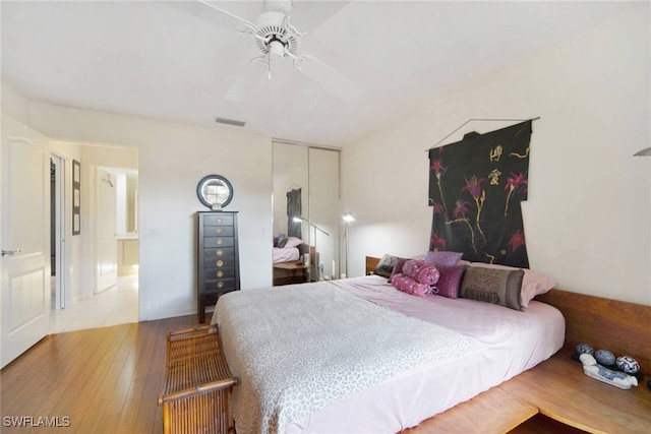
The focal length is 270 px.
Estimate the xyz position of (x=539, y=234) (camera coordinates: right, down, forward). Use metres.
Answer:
(1.73, 0.14, 2.16)

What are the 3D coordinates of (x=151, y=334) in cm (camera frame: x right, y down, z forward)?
(-193, 131, 297)

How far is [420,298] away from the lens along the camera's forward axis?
225cm

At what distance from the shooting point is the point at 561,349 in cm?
198

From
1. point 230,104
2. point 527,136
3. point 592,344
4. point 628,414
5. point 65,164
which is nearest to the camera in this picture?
point 628,414

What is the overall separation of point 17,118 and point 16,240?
125 centimetres

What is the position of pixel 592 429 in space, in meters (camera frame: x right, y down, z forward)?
(1.29, 1.03, 1.29)

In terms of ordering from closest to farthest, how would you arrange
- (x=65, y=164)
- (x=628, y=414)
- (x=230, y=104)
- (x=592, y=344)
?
(x=628, y=414), (x=592, y=344), (x=230, y=104), (x=65, y=164)

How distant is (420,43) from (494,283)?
6.20 ft

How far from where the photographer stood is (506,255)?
2.36 m

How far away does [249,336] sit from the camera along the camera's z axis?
1490mm

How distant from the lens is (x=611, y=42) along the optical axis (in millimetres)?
1814

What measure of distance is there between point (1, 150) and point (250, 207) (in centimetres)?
243

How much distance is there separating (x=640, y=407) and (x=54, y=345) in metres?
4.56

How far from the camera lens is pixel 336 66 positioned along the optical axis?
7.43 ft

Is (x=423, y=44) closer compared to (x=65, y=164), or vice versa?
(x=423, y=44)

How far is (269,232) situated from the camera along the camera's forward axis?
4156 millimetres

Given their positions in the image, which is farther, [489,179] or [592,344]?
[489,179]

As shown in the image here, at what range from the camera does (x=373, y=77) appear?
2.45 metres

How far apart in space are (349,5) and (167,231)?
3280 mm

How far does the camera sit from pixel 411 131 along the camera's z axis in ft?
11.0

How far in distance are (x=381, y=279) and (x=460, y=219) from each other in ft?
3.38

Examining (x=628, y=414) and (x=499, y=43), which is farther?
(x=499, y=43)
